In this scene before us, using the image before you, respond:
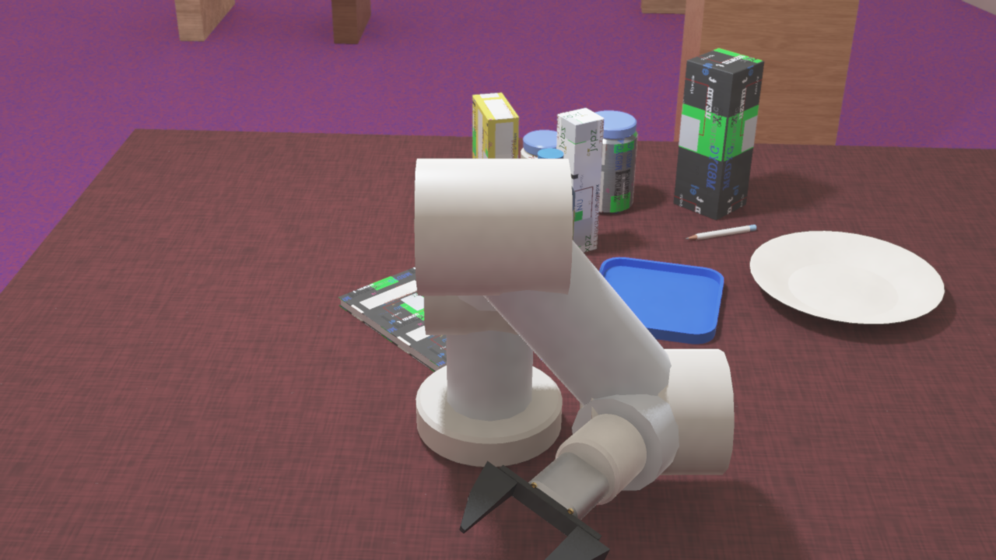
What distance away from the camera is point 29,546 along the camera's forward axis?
99.0 centimetres

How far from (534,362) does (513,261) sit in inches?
15.29

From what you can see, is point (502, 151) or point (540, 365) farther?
point (502, 151)

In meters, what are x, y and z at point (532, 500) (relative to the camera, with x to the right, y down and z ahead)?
(0.026, 0.166, 0.868)

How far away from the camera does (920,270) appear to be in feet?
4.56

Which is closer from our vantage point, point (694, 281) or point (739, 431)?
point (739, 431)

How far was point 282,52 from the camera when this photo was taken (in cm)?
420.6

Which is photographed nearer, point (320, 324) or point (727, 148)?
point (320, 324)

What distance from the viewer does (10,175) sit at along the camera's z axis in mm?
3258

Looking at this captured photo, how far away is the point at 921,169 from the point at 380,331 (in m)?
0.89

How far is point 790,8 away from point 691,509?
185.7 centimetres

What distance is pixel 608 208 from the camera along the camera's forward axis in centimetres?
154.6

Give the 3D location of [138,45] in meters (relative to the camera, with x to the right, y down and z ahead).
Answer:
(-1.328, -0.866, 4.259)

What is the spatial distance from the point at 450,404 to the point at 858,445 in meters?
0.40

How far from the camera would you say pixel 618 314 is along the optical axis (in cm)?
93.9

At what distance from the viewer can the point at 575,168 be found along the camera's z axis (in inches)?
54.84

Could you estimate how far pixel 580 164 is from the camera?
1.40m
